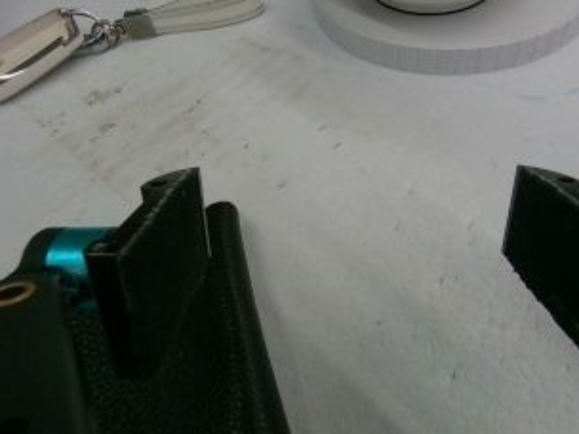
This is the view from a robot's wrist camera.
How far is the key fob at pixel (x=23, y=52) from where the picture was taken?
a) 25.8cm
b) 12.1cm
a)
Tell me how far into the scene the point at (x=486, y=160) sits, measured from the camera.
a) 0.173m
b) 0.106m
a)
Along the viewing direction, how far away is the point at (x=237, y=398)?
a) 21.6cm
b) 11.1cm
b)
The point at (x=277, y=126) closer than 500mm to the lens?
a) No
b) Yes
b)
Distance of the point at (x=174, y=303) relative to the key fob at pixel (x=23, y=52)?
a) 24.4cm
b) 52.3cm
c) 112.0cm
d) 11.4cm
a)
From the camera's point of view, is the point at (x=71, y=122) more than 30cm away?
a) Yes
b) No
b)
